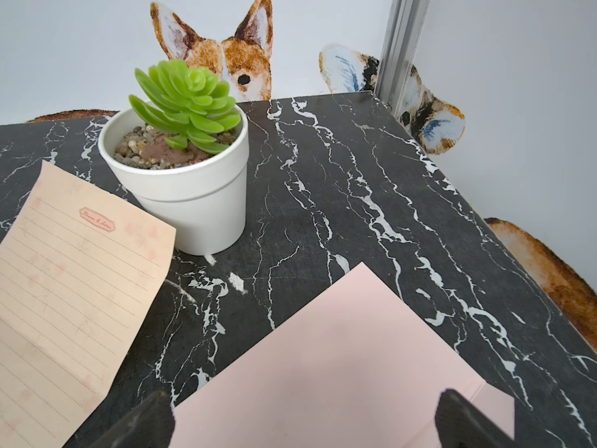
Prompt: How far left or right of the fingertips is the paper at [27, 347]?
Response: 17.8 centimetres to the left.

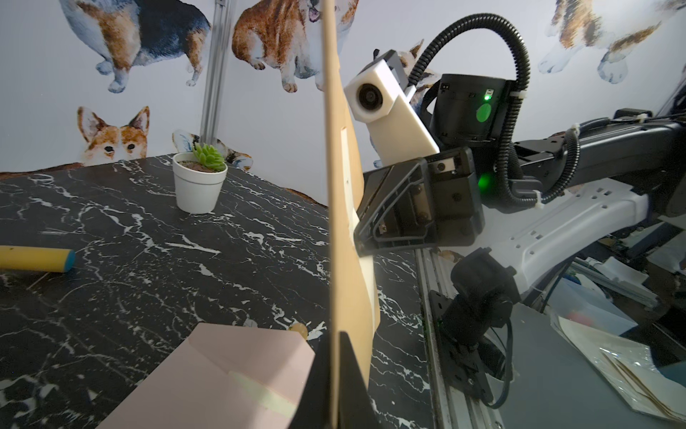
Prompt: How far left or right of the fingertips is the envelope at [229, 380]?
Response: 10.9 centimetres to the left.

